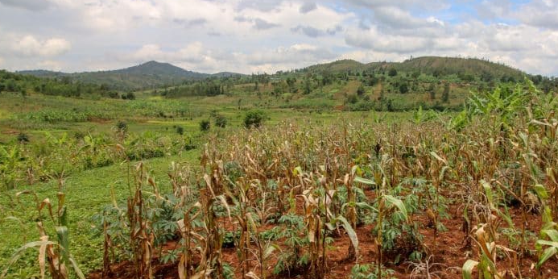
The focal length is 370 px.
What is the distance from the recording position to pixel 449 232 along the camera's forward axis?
4.21 meters

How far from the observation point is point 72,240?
4999 mm

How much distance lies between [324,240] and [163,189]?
5.55 meters

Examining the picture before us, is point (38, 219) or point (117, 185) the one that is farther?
point (117, 185)

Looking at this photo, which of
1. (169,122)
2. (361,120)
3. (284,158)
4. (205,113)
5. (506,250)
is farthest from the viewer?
(205,113)

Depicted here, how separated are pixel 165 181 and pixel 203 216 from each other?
5950 mm

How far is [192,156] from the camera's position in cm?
1339

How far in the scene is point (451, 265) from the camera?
3364mm

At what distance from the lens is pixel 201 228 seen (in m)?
3.56

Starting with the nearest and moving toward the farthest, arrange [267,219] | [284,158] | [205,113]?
[267,219], [284,158], [205,113]

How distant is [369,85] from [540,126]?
59.5 metres

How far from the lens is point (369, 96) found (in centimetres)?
5404

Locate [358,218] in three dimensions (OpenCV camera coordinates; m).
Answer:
(1.01, 0.99, 4.60)

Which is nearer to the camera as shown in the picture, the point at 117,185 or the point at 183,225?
the point at 183,225

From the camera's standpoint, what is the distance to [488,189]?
233cm

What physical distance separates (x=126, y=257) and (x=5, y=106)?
55324 mm

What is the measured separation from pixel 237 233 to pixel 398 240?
6.00ft

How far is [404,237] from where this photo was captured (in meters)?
3.62

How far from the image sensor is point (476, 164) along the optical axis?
366cm

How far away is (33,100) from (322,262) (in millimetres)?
64504

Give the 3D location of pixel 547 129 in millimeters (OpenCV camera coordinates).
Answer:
(4037, -151, 5270)

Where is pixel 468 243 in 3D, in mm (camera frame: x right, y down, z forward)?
(1978, 1088, 3721)

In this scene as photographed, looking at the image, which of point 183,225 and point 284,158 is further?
point 284,158
